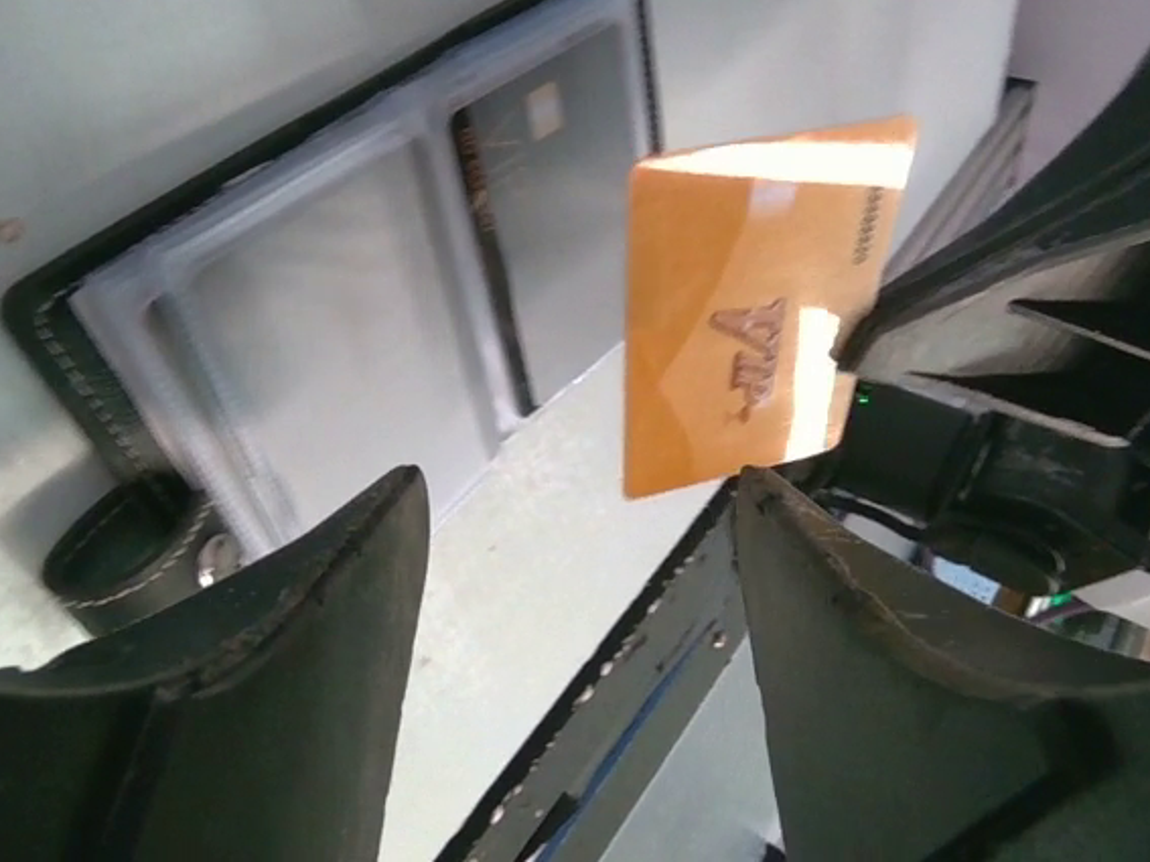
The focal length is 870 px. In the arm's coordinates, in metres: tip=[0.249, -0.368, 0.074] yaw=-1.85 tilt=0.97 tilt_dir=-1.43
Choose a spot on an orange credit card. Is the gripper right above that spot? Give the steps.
Orange credit card: at (759, 305)
Spot straight below the gripper: (379, 391)
Offset right in the image: about 0.046 m
Offset up in the image: about 0.017 m
Image right, in the arm's axes = (cos(yaw), sin(yaw)) = (cos(-1.85), sin(-1.85)) = (-0.276, -0.961)
Image up, in the arm's axes = (-sin(yaw), cos(yaw)) = (0.961, -0.276)
Move = offset right * image right + offset up * image up = 0.046 * (-0.276, -0.961) + 0.017 * (0.961, -0.276) = (0.004, -0.049) m
New position = tip + move = (0.249, -0.368) + (0.004, -0.049) = (0.253, -0.417) m
Distance to move = sqrt(0.004^2 + (-0.049)^2) = 0.049 m
Lined up (within 0.02 m)? 0.049 >= 0.02, so no
